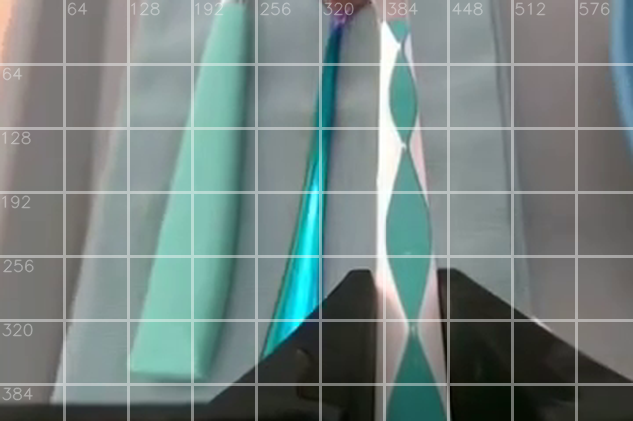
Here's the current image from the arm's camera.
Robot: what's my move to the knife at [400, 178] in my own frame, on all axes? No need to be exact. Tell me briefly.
Approximately 0 centimetres to the left, 2 centimetres up and 0 centimetres forward.
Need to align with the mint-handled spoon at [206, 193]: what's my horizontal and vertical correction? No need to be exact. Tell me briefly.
That's 5 centimetres to the left and 0 centimetres up.
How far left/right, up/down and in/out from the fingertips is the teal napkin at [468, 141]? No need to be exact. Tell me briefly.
It's 2 centimetres to the right, 1 centimetre up and 6 centimetres forward.
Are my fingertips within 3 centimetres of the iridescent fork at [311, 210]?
no
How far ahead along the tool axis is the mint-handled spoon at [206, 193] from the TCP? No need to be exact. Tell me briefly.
I'd say 5 centimetres.
